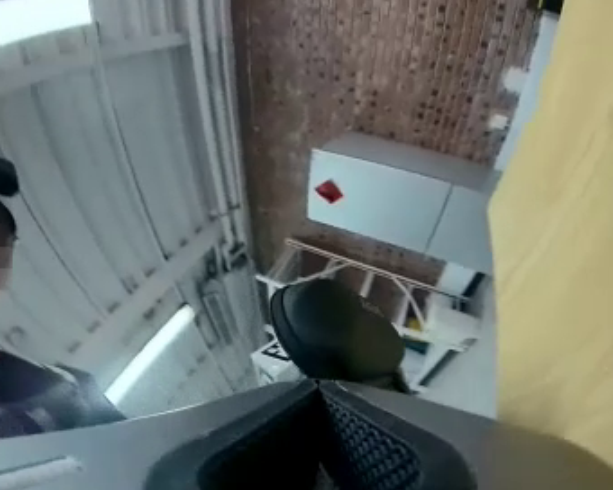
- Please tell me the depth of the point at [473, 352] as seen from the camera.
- 1.898 metres
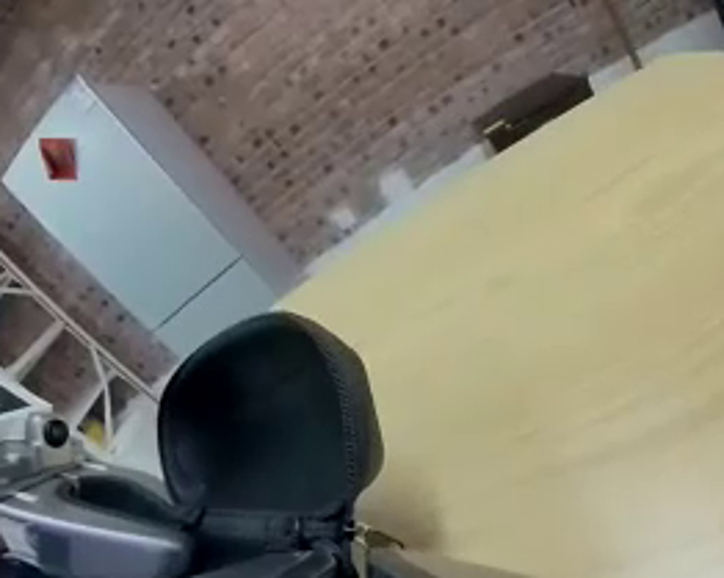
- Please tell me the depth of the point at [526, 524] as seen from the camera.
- 0.129 metres
